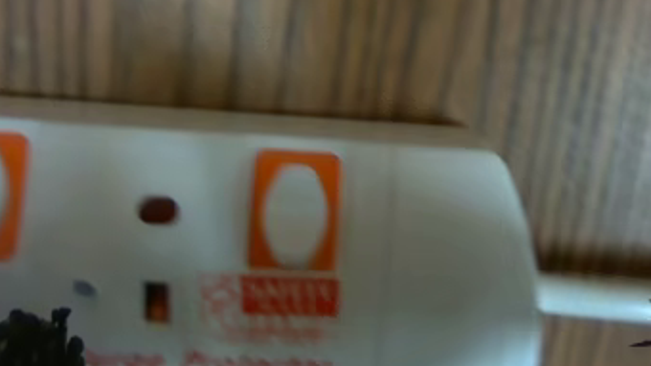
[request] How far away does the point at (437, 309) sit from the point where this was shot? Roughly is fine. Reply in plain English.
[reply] The camera is separated from the point at (437, 309) by 5 inches.
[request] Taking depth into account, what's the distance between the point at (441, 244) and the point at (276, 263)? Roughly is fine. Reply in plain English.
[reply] The straight-line distance between the point at (441, 244) and the point at (276, 263) is 1 inch.
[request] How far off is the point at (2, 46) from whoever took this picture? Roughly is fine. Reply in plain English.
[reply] The point at (2, 46) is at a depth of 5 inches.
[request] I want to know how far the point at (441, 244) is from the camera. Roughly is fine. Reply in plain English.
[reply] Relative to the camera, the point at (441, 244) sits at a depth of 4 inches.
